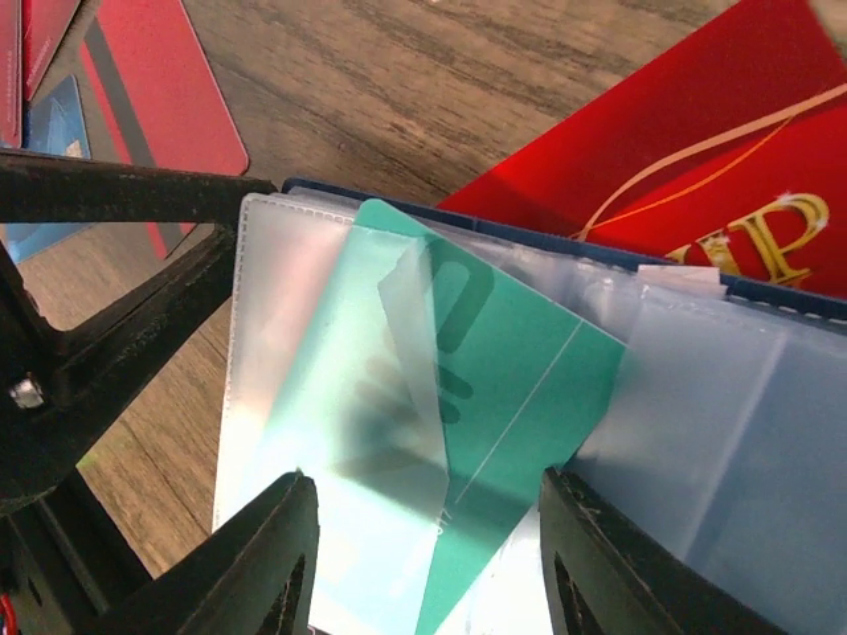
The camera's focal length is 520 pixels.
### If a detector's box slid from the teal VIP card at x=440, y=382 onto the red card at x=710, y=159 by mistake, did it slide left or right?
right

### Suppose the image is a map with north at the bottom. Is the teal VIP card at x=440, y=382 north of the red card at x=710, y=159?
yes

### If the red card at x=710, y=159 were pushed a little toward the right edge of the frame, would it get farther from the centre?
yes

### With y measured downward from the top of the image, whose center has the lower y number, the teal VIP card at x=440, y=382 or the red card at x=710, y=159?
the red card

